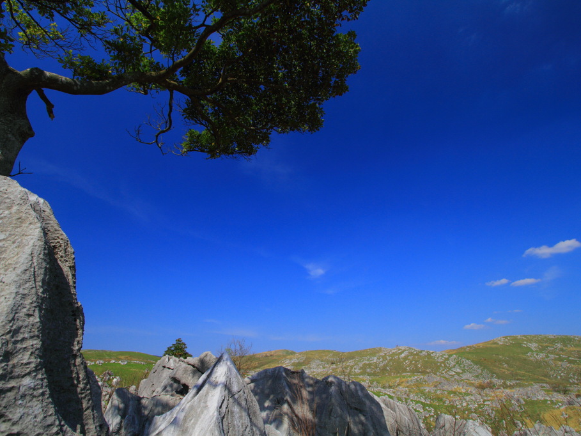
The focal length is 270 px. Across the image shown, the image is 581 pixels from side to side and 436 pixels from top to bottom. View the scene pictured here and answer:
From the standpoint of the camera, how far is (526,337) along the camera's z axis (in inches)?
2132

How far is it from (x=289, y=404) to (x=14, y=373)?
8.24m

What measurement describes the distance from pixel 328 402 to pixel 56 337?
9108 mm

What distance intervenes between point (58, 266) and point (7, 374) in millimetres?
1228

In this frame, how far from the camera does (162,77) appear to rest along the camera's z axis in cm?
837

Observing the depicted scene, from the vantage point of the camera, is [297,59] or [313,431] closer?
[313,431]

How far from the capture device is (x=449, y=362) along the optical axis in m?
40.6

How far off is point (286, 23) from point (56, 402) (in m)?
10.5

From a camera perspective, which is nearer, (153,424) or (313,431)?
(153,424)

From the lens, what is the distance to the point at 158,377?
13.1 meters

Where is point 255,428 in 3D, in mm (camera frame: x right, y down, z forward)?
(-528, 3154, 4090)

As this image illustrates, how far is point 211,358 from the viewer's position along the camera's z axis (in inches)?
541

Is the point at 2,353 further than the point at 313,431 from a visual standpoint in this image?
No

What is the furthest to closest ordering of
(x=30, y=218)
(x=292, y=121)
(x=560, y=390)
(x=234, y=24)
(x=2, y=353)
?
(x=560, y=390) > (x=292, y=121) > (x=234, y=24) > (x=30, y=218) > (x=2, y=353)

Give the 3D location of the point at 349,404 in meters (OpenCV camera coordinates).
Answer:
(2.01, 6.45, 9.52)

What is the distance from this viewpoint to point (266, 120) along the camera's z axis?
437 inches

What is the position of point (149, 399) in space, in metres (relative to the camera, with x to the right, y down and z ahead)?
(-4.98, 6.37, 9.45)

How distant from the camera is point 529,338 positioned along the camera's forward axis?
52778 mm

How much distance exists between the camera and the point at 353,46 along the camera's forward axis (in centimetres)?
965

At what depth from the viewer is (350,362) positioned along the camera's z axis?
48.2m

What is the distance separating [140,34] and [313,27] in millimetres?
6046

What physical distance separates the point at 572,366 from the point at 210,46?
5095cm

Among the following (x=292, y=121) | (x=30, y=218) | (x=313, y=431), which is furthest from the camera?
(x=292, y=121)
